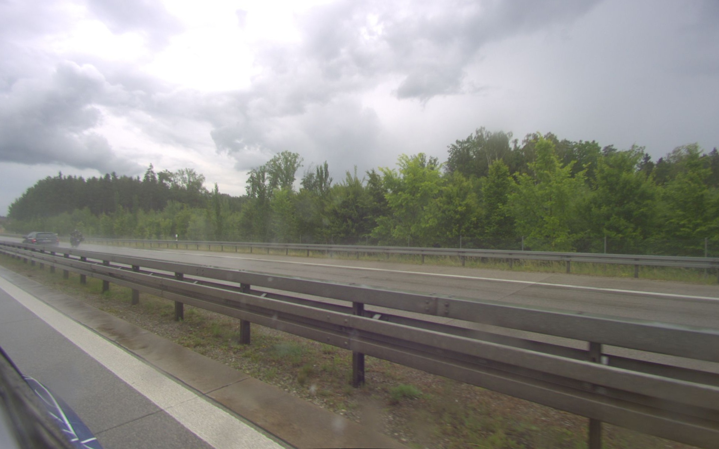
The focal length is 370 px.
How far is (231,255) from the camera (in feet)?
88.7

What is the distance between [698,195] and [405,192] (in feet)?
42.1

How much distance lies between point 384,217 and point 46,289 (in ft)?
58.0

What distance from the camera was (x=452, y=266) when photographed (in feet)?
57.0

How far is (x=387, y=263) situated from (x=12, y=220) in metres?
15.7

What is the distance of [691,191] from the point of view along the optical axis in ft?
46.5

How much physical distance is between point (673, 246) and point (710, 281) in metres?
3.88

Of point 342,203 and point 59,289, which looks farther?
point 342,203

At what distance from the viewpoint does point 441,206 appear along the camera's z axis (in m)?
19.8

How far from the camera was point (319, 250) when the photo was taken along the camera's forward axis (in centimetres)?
2179

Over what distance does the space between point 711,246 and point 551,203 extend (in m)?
5.41

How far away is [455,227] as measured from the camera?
2012 centimetres

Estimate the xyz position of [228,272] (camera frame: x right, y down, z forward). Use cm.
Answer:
(-501, 194, 1499)

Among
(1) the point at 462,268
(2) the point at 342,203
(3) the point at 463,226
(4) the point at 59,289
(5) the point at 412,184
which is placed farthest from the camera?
(2) the point at 342,203

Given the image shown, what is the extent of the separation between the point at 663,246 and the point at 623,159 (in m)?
3.58

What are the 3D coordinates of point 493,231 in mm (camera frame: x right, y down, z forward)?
(6746, 406, 18136)

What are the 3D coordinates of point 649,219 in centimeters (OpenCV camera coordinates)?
(1141, -13, 1441)

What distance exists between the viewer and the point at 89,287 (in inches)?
396

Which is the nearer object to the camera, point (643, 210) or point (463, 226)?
point (643, 210)

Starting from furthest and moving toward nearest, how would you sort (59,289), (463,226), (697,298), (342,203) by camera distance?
(342,203)
(463,226)
(59,289)
(697,298)

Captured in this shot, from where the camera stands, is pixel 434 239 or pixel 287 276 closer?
pixel 287 276

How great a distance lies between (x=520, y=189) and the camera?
708 inches

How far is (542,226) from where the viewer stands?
1735cm
